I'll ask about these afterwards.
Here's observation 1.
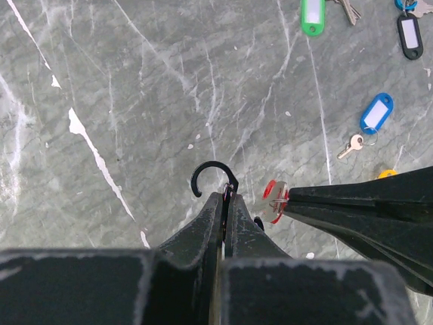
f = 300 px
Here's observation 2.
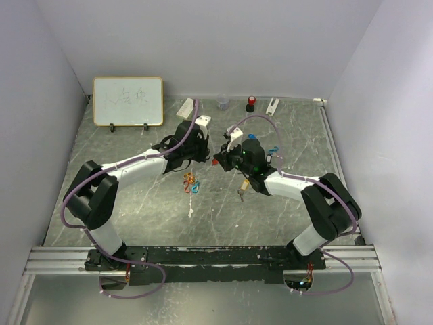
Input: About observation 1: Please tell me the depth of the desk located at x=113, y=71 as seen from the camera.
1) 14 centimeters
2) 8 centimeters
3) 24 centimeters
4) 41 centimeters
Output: 3
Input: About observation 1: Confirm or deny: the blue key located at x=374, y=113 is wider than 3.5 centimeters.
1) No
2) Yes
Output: 1
